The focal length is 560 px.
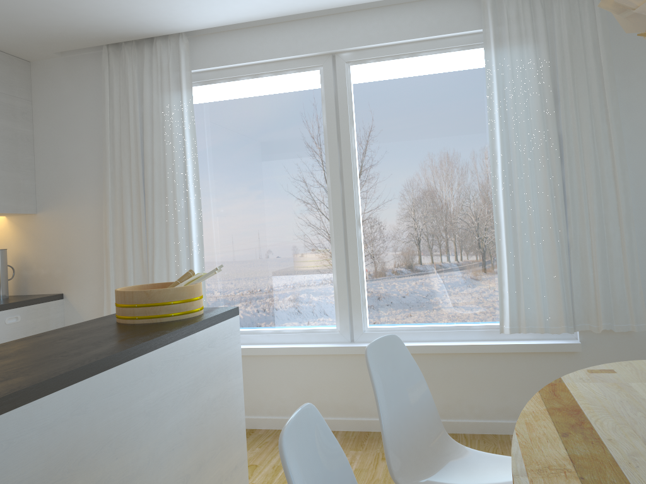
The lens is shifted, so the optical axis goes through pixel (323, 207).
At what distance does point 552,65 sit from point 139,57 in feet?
9.04

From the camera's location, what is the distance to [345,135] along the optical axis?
369 centimetres

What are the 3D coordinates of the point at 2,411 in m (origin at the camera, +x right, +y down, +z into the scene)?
(-0.74, 0.47, 1.29)

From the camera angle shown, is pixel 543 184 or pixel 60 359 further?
pixel 543 184

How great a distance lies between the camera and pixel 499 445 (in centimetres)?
319

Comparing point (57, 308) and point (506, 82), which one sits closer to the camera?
point (506, 82)

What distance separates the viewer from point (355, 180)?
12.1 ft

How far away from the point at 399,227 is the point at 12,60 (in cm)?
303

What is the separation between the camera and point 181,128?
388 centimetres

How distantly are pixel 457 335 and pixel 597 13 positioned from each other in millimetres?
2078

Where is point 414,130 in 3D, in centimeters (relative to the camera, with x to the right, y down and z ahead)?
(59, -50, 362)

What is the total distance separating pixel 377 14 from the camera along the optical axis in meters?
3.60

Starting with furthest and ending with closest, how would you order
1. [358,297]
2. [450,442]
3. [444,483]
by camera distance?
[358,297]
[450,442]
[444,483]

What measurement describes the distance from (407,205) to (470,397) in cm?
124

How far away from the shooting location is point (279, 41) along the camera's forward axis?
3.75m

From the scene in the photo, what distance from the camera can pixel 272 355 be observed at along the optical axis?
12.2ft

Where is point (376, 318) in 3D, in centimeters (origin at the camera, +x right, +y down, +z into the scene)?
(35, 73, 364)

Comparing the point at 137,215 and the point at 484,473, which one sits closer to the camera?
the point at 484,473

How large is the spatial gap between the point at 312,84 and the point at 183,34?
97 cm

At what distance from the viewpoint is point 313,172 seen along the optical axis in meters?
3.77

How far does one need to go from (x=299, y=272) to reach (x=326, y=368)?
0.65 m

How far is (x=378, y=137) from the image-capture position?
3.67m

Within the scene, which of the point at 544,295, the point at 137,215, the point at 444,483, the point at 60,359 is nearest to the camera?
the point at 60,359
